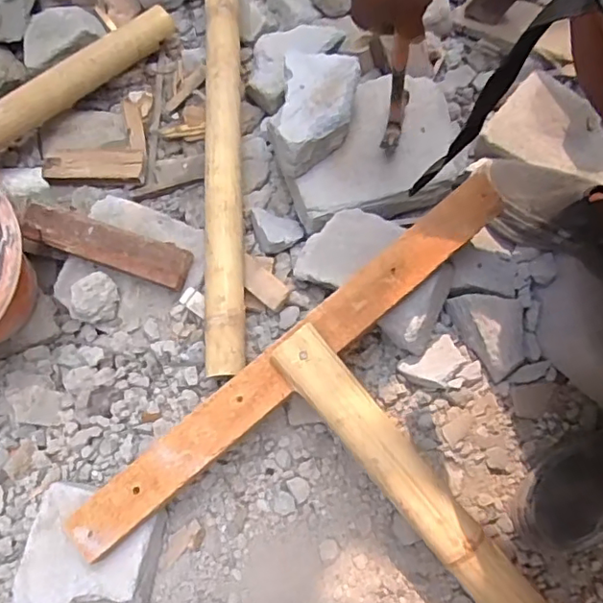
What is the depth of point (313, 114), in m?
0.74
